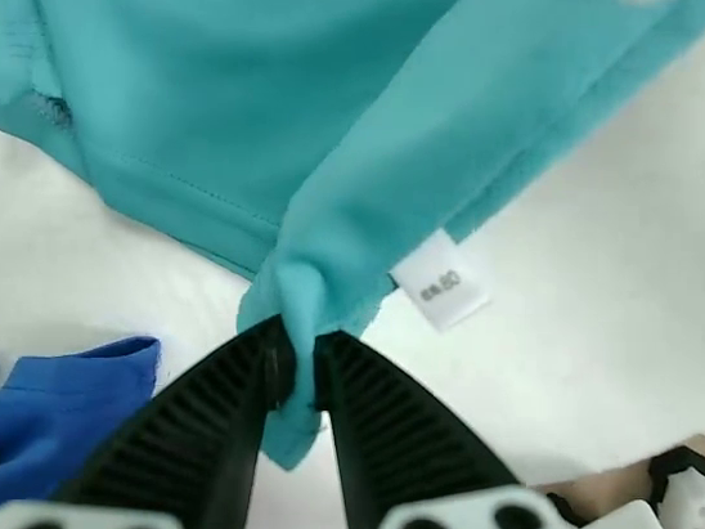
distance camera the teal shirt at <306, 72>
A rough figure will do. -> 18 cm
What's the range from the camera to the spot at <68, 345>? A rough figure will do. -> 22 cm
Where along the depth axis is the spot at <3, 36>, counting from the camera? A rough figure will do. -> 18 cm
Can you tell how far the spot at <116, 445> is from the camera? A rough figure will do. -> 9 cm
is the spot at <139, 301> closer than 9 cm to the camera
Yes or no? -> no
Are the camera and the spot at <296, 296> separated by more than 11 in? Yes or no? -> no
